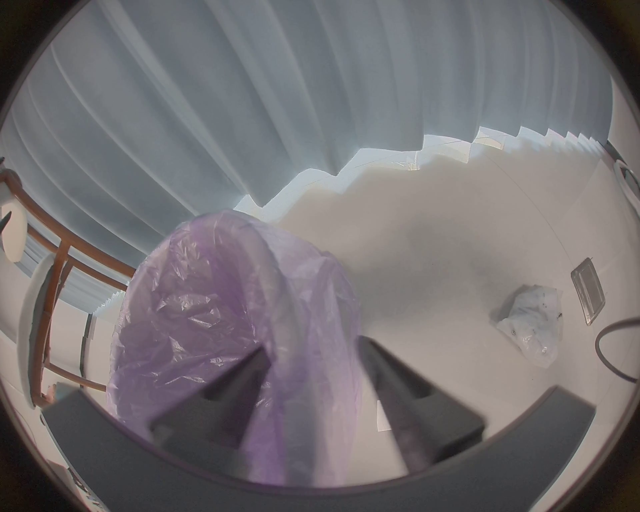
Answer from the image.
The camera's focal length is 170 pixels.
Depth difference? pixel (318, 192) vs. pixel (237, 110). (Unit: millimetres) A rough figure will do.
180 mm

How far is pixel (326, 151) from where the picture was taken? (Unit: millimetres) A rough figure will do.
365 mm

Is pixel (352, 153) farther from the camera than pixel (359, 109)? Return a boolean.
True

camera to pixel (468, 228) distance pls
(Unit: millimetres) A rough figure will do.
264 mm

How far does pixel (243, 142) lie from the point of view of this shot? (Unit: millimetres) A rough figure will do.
327 mm

